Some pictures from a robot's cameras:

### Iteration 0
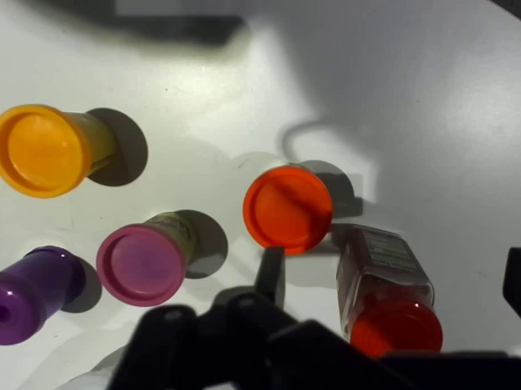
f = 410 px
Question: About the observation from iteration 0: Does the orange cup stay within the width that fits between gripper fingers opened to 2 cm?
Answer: No.

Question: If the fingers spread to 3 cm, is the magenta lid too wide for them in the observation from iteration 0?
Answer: Yes.


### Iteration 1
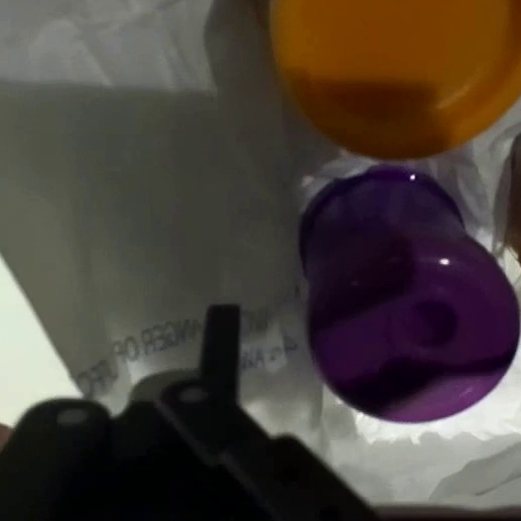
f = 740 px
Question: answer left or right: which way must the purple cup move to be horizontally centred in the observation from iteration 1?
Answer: Left.

